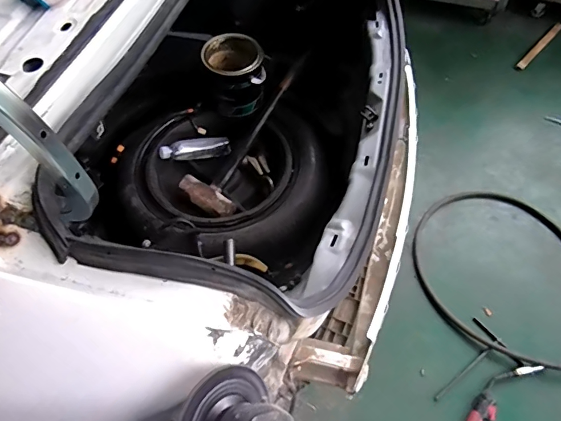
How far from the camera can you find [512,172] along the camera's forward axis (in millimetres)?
1816

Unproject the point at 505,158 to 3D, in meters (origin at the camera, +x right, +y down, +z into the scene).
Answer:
(0.955, -0.219, 1.855)

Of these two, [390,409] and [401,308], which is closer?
[390,409]

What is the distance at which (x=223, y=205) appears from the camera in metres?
1.104

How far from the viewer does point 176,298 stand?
431mm

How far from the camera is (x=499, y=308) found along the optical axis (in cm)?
142.0

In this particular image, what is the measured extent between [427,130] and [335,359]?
1343 mm

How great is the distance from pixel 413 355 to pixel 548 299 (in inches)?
20.27

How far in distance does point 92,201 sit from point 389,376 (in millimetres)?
1125

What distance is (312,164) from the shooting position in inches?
46.05

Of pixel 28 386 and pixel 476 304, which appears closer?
pixel 28 386

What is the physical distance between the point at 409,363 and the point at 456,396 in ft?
0.515

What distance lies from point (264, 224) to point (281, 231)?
0.188 feet

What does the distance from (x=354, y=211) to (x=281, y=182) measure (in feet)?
1.026

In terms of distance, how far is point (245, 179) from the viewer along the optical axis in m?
1.212

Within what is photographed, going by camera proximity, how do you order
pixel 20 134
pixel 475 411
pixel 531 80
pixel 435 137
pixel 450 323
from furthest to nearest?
pixel 531 80 → pixel 435 137 → pixel 450 323 → pixel 475 411 → pixel 20 134

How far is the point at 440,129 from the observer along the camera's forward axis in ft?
6.308

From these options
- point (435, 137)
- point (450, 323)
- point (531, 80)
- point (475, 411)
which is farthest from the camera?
point (531, 80)

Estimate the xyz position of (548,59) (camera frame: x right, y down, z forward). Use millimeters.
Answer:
(1359, -769, 2219)

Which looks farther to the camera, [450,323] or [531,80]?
[531,80]

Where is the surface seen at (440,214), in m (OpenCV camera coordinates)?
(0.618, 0.014, 1.687)

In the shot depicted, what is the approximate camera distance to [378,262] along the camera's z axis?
1.007 m

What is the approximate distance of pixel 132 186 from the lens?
112.8cm
